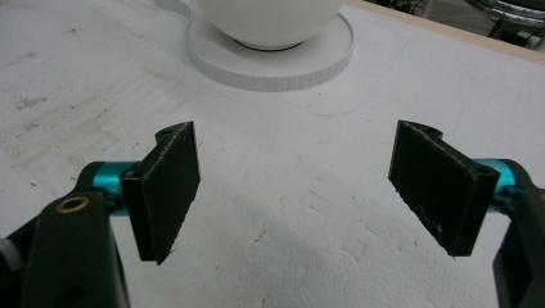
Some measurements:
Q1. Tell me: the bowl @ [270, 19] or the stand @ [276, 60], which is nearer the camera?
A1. bowl

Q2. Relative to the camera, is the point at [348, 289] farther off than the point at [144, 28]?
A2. no

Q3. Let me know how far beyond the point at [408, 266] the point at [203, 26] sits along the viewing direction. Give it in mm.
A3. 130

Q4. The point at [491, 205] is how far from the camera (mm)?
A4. 77

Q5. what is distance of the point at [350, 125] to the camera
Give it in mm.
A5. 213

